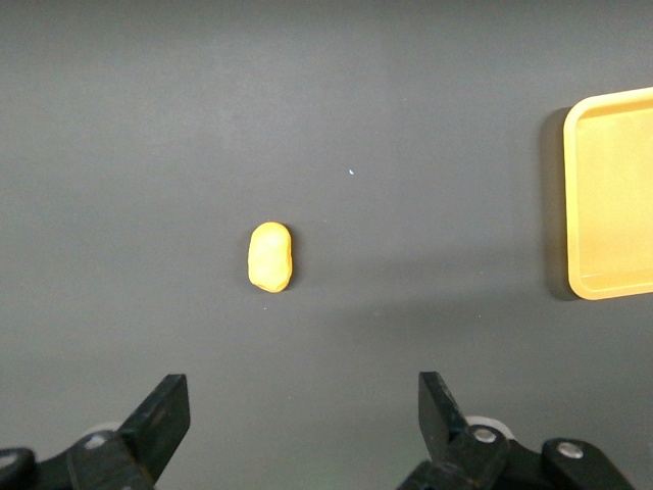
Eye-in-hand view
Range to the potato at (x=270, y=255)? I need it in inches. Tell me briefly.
Maybe 19.5 inches.
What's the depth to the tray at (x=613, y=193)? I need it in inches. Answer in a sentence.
I'd say 20.4 inches.
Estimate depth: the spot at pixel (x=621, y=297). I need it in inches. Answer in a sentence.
The spot at pixel (x=621, y=297) sits about 21.7 inches away.
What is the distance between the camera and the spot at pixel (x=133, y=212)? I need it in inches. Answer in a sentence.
It's roughly 21.1 inches from the lens.
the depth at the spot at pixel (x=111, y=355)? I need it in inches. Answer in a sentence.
The depth is 22.6 inches.
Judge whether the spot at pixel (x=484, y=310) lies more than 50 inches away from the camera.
No.
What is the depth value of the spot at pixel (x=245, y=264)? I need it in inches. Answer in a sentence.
It's 21.6 inches away.
